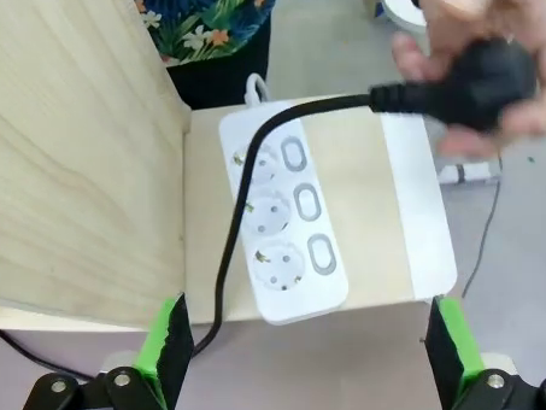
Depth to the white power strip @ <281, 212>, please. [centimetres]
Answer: 33.1 centimetres
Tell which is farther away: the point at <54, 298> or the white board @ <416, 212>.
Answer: the white board @ <416, 212>
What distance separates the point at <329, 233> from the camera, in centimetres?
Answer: 32.2 centimetres
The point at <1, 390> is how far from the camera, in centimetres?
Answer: 38.6 centimetres
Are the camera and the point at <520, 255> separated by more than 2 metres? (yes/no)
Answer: no
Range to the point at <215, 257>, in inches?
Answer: 14.3 inches
